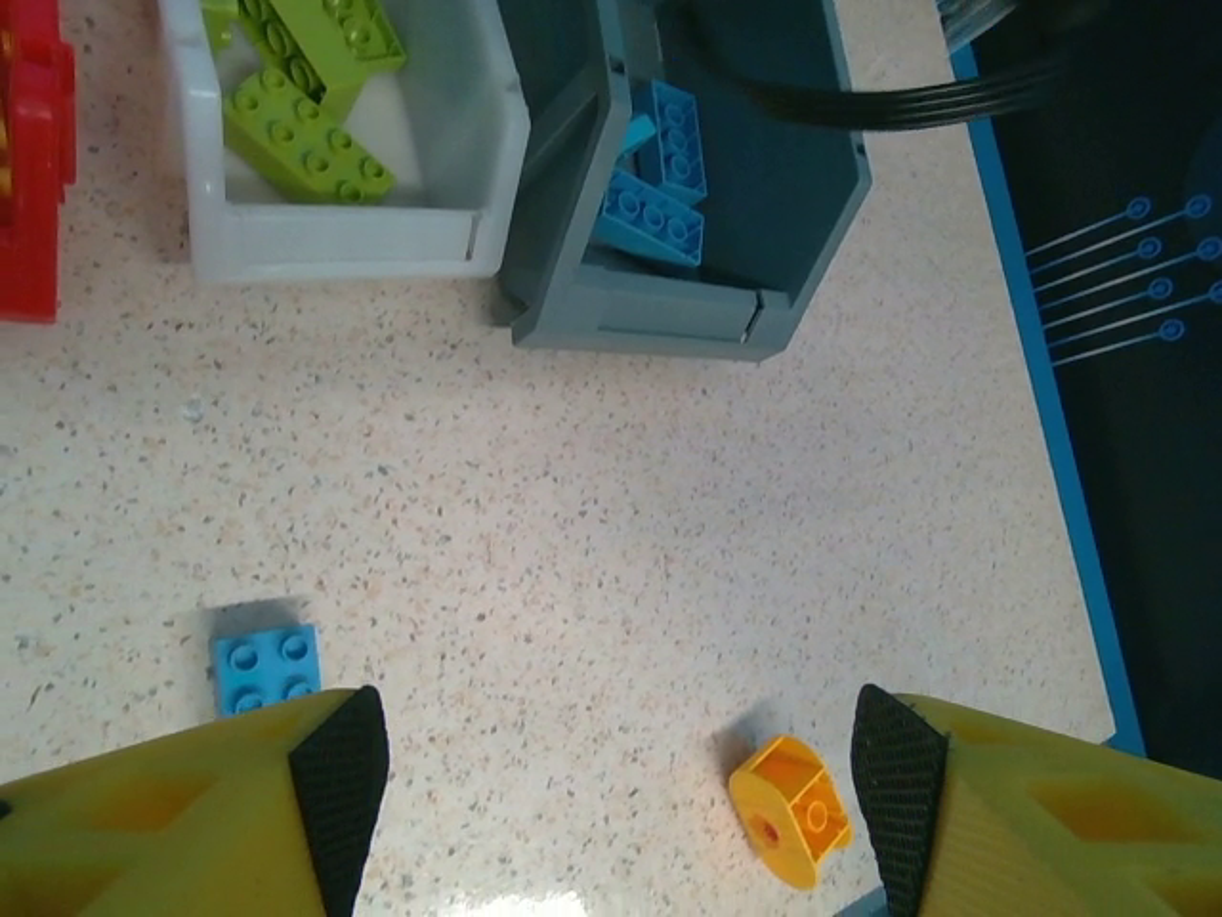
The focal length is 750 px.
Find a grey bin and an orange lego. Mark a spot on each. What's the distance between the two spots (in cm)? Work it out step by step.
Grey bin: at (650, 306), depth ≈ 33.2 cm
Orange lego: at (793, 812), depth ≈ 34.6 cm
Gap in the image plane ≈ 24.3 cm
Depth gap = 34.6 - 33.2 = 1.4 cm
Total distance = sqrt(gap in the image plane^2 + depth gap^2) = sqrt(24.3^2 + 1.4^2) = 24.3 cm
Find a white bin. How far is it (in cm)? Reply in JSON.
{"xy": [344, 239], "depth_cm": 27.5}
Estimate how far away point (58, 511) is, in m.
0.242
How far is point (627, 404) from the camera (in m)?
0.387
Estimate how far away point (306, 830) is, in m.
0.072
